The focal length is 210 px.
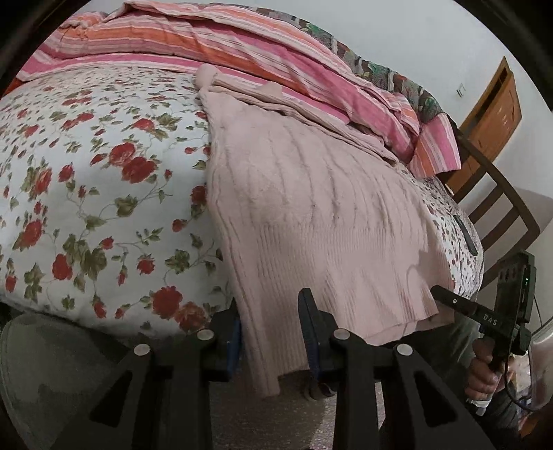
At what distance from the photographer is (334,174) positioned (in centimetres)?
20.6

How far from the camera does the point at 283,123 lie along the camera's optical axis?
230mm

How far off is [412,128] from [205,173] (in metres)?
0.798

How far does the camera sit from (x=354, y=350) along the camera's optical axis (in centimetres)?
6.7

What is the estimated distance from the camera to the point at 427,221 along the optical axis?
262mm

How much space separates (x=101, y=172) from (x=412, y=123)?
2.840ft

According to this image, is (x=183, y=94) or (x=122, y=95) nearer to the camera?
(x=122, y=95)

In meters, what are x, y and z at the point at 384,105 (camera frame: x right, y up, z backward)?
(0.368, 0.449, -0.529)

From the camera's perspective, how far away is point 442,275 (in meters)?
0.226

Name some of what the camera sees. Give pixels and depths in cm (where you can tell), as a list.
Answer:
- wooden door (491, 118)
- pale pink knitted sweater (311, 208): 16.9 cm
- dark wooden headboard (498, 194)

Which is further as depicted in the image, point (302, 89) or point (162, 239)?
point (302, 89)

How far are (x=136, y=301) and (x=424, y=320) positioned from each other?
27.6cm

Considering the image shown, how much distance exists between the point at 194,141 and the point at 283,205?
0.089 m

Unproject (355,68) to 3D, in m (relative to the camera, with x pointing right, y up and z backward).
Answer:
(0.298, 0.625, -0.538)

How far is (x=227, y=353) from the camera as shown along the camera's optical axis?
0.069 m

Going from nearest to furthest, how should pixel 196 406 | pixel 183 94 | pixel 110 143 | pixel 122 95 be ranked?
1. pixel 196 406
2. pixel 110 143
3. pixel 122 95
4. pixel 183 94

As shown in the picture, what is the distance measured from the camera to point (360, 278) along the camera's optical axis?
6.72 inches

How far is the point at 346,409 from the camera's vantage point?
0.042 metres
